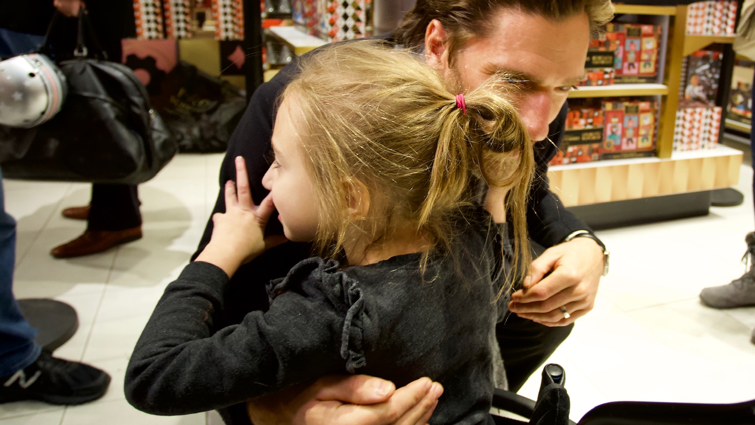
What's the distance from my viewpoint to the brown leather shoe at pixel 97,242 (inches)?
93.4 in.
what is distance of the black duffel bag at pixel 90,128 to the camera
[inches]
Roughly 70.1 in from the viewpoint.
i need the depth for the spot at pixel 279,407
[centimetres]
Maybe 102.1 cm.
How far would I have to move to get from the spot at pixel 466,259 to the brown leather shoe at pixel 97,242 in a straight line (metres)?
Close to 1.738 m.
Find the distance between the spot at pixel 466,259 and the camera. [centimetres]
99.6 cm, roughly.
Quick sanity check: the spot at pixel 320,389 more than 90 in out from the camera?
No
